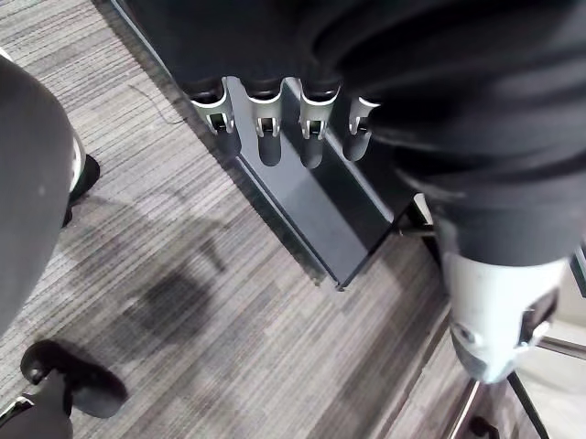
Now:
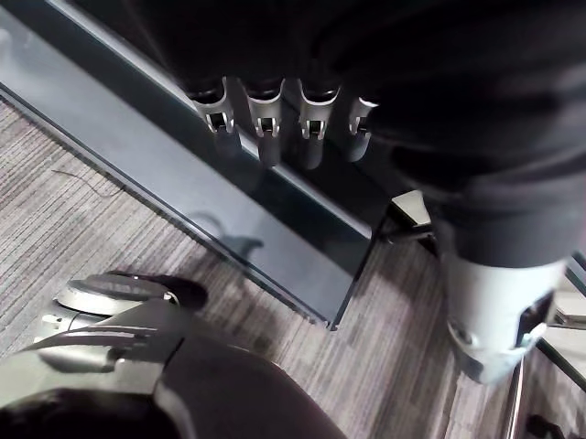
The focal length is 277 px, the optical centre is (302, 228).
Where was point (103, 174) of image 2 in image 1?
[171, 101]
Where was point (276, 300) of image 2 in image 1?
[291, 257]
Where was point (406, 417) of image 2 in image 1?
[373, 385]
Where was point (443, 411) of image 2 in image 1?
[405, 389]
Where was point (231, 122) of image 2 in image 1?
on the gripper
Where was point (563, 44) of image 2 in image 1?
on the gripper
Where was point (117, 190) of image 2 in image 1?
[180, 120]
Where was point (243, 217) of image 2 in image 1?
[290, 173]
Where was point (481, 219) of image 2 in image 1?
on the gripper
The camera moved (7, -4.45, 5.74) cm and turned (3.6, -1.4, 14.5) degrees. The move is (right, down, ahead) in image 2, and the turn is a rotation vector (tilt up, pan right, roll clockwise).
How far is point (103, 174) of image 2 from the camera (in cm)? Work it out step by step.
Same point in image 1: (171, 101)
Lens distortion: small
With the camera's turn undone = (171, 101) rotated by (-3.6, 1.4, -14.5) degrees = (158, 157)
Parallax in x = 158 - 103 = 55 px
Pixels from centre = 158 - 302 = -144 px
Depth = (focal length * move right - pixels from centre * move ahead) / parallax = (277 * 7 - (-144) * 5.74) / 55 = (1939 - (-826.56)) / 55 = 2765.56 / 55 = 50.3 cm
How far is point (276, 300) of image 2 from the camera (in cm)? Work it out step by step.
Same point in image 1: (291, 257)
Lens distortion: small
With the camera's turn undone = (291, 257) rotated by (-3.6, 1.4, -14.5) degrees = (308, 276)
Parallax in x = 308 - 276 = 32 px
Pixels from centre = 308 - 302 = 6 px
Depth = (focal length * move right - pixels from centre * move ahead) / parallax = (277 * 7 - 6 * 5.74) / 32 = (1939 - 34.44) / 32 = 1904.56 / 32 = 59.5 cm
